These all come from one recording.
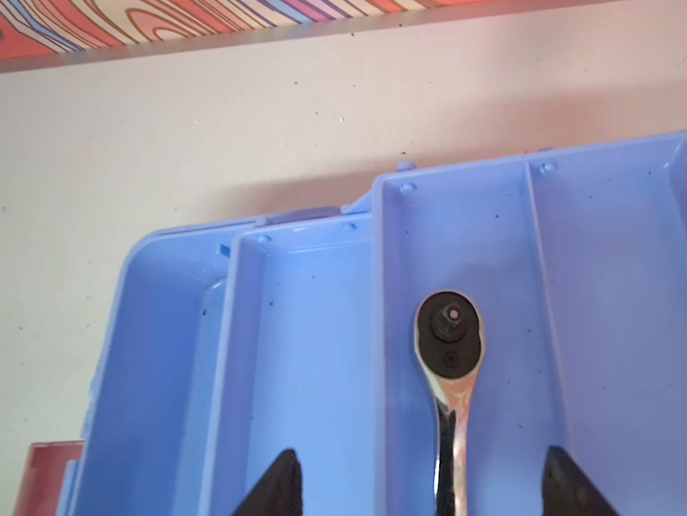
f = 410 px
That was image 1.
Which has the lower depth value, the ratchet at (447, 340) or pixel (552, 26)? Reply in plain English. From the camera's viewpoint, the closer of the ratchet at (447, 340) and pixel (552, 26) is the ratchet at (447, 340).
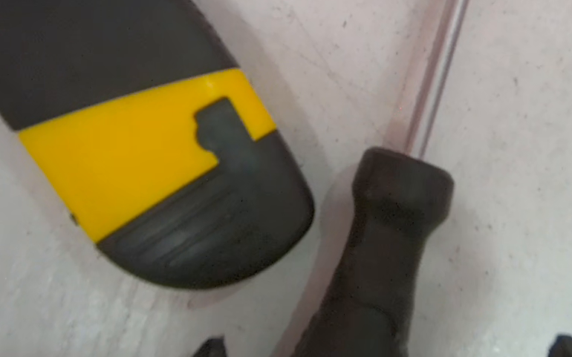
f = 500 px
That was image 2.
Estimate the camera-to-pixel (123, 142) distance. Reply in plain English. The camera is separated from pixel (123, 142) by 95 mm.
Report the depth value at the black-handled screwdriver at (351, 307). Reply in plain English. The depth of the black-handled screwdriver at (351, 307) is 98 mm.
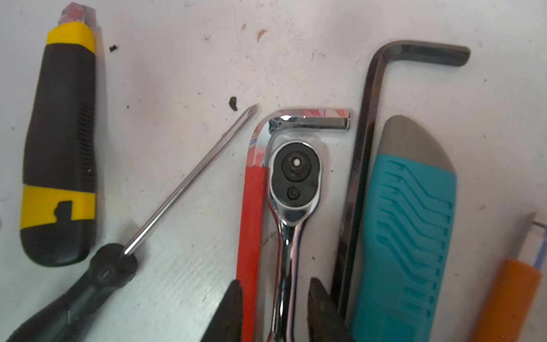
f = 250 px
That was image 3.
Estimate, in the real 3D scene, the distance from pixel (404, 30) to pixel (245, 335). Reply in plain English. The vector from pixel (404, 30) to pixel (245, 335) has a length of 164 mm.
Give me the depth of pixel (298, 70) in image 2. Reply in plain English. Pixel (298, 70) in image 2 lies at roughly 111 mm from the camera.
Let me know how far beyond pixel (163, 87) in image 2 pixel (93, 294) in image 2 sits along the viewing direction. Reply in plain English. The camera's distance to pixel (93, 294) in image 2 is greater than its distance to pixel (163, 87) in image 2 by 23 mm.
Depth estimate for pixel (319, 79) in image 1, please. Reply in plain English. Measured from the camera, pixel (319, 79) in image 1 is 376 mm away.
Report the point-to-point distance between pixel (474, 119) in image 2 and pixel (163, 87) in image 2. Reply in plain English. The direct distance between pixel (474, 119) in image 2 and pixel (163, 87) in image 2 works out to 68 mm.
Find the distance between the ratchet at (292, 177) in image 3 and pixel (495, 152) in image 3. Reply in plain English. Taking depth into account, the ratchet at (292, 177) in image 3 and pixel (495, 152) in image 3 are 95 mm apart.
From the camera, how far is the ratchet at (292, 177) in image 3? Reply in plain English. Looking through the camera, the ratchet at (292, 177) in image 3 is about 114 mm away.
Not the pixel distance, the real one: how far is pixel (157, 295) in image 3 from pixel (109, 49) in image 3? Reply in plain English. Pixel (157, 295) in image 3 and pixel (109, 49) in image 3 are 150 mm apart.
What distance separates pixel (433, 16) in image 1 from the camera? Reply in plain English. Relative to the camera, pixel (433, 16) in image 1 sits at a depth of 367 mm.
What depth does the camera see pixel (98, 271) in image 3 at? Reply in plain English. From the lens, pixel (98, 271) in image 3 is about 118 mm away.
